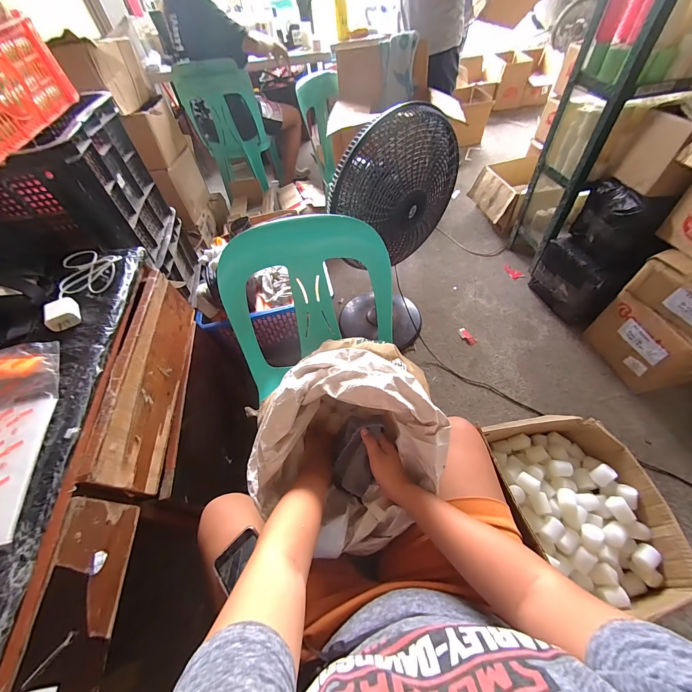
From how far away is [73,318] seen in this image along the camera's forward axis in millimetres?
500

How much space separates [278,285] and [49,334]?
22.18 inches

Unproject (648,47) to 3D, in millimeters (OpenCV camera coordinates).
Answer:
(865, -854, 860)

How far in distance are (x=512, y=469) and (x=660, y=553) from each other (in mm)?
302

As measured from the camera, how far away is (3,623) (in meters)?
0.290

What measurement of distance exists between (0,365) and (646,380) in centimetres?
172.3

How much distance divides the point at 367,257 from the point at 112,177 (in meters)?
0.604

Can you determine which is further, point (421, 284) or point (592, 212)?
point (421, 284)

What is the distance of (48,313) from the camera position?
0.503 meters

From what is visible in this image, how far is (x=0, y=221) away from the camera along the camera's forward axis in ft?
1.822

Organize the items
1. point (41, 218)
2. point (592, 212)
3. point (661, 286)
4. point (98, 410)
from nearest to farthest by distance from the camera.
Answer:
1. point (98, 410)
2. point (41, 218)
3. point (661, 286)
4. point (592, 212)

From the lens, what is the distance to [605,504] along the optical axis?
2.238 ft

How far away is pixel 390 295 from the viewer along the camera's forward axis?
70.2 cm

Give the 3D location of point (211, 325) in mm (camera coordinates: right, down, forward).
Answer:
(-368, -55, 824)

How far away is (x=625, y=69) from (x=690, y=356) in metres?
0.912

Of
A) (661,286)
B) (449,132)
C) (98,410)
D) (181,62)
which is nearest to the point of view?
(98,410)

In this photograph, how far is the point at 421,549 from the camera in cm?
50.0

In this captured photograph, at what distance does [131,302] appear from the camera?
1.855 feet

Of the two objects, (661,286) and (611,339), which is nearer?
(661,286)

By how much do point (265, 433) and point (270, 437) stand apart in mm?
11

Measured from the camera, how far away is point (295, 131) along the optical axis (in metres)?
1.929

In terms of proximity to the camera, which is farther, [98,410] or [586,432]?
[586,432]

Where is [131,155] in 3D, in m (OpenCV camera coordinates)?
(-0.546, -0.485, 0.766)
